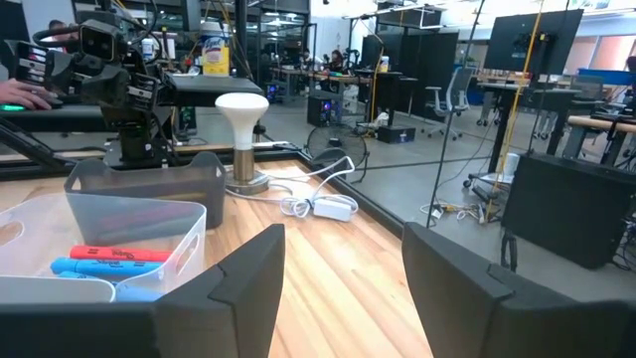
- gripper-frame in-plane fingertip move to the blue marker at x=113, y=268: left 23.4 cm; down 15.8 cm
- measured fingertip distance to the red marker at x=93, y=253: 38.2 cm
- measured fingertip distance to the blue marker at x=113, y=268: 34.6 cm
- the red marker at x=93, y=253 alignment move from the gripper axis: left 27.0 cm; down 15.4 cm
